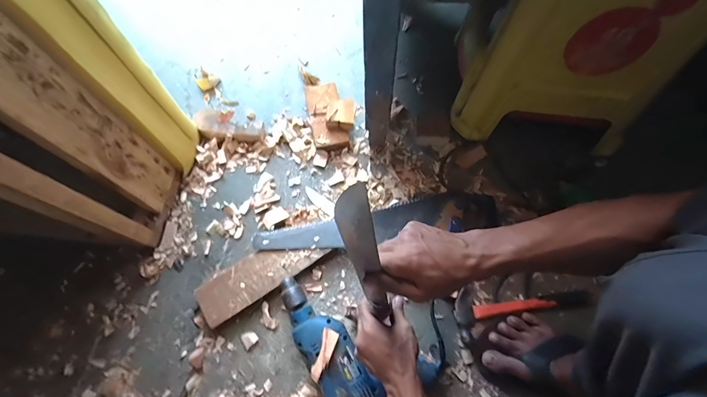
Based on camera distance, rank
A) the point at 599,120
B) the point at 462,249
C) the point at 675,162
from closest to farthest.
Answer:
1. the point at 462,249
2. the point at 599,120
3. the point at 675,162

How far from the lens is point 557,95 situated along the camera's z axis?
1.927ft

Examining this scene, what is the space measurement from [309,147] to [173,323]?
1.476ft

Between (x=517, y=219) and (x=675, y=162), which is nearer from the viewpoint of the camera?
(x=517, y=219)

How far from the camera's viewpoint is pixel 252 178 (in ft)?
2.360

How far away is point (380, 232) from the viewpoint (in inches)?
25.19

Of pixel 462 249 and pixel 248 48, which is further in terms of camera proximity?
pixel 248 48

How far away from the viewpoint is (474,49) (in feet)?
2.021

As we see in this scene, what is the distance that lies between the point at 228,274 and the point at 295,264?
129 millimetres

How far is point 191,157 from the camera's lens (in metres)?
0.721

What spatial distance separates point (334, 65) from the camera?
33.43 inches

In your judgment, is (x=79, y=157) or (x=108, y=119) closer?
(x=79, y=157)

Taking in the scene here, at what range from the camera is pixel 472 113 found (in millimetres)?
693

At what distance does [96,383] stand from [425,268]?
2.103 feet

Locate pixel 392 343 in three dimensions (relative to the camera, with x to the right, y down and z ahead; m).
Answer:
(0.056, 0.208, 0.458)

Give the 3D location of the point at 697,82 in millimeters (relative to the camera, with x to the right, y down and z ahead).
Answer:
(667, -226, 622)

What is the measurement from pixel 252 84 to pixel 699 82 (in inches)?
37.57

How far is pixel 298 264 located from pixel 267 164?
251 mm

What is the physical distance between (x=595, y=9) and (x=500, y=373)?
63.3cm

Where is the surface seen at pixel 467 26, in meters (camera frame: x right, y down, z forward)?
(0.260, -0.393, 0.729)

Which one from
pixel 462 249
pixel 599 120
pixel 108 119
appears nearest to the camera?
pixel 462 249

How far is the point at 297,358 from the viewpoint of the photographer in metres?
0.584

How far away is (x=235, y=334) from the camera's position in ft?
1.966
